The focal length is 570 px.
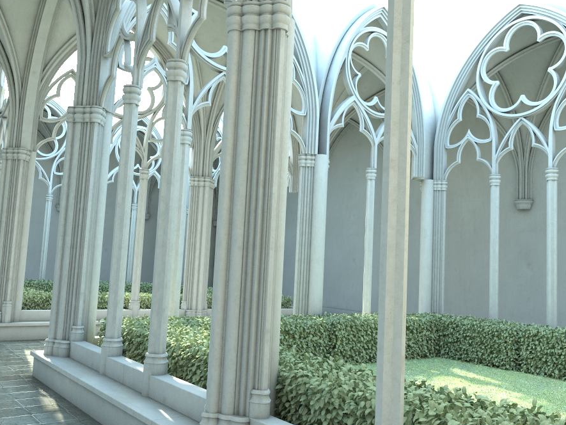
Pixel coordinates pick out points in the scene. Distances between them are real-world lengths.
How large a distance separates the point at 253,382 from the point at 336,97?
13232 mm

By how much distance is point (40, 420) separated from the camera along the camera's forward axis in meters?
6.19

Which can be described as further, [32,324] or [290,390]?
[32,324]

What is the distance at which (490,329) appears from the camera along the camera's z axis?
11086mm

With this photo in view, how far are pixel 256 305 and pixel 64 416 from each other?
3.21 m

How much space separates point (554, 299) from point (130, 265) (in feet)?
53.0

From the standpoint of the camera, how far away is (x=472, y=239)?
17.7m

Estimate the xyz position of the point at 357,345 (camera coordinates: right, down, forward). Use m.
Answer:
(1.38, 2.45, 10.48)

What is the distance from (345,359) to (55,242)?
727 inches

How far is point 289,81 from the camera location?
515cm

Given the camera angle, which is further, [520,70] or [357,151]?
[357,151]

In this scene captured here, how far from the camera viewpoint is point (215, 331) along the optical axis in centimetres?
468

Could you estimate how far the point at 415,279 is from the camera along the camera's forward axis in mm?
19261

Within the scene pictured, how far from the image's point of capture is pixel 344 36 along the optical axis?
1227 cm

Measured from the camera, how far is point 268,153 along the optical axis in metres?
4.77

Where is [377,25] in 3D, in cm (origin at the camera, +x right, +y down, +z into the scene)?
(223, -442, 1337)

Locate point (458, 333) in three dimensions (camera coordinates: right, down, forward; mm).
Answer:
(3593, 2485, 11662)

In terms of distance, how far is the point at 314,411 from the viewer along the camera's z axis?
4.69 metres

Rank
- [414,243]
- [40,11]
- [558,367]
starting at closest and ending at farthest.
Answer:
[558,367], [40,11], [414,243]

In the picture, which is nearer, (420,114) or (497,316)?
(497,316)

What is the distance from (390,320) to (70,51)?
12.0m

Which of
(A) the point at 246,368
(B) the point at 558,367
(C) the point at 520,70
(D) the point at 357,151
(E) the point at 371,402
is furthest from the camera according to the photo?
(D) the point at 357,151

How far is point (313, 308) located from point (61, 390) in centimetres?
505
